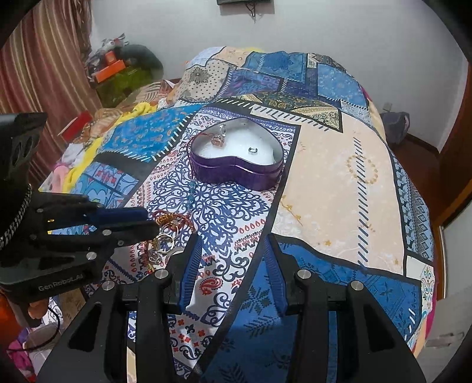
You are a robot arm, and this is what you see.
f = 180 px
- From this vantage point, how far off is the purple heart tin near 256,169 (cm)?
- ~17.2cm
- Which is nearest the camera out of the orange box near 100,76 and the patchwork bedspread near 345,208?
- the patchwork bedspread
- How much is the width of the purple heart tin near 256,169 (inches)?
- ~3.9in
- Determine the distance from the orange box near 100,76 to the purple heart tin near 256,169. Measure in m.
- ~1.716m
